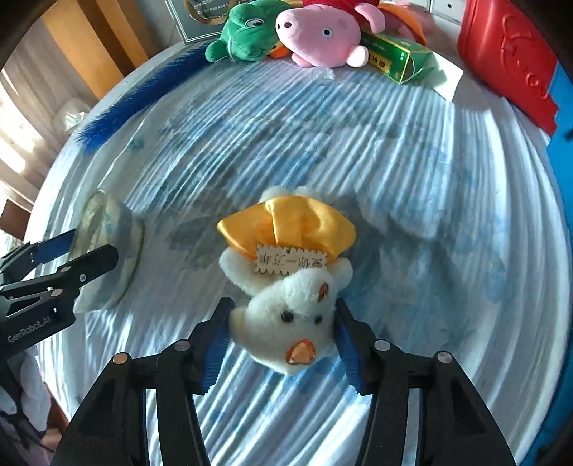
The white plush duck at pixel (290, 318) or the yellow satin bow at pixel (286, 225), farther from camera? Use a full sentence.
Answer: Comparing the yellow satin bow at pixel (286, 225) and the white plush duck at pixel (290, 318), the more distant object is the yellow satin bow.
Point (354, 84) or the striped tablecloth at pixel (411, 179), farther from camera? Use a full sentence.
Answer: Comparing the striped tablecloth at pixel (411, 179) and point (354, 84), the more distant object is point (354, 84).
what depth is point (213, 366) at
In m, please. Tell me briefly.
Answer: The depth of point (213, 366) is 0.073 m.
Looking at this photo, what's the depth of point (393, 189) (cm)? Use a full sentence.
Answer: The estimated depth of point (393, 189) from the camera is 14.2 cm.
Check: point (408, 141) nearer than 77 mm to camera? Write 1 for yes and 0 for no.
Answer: 0
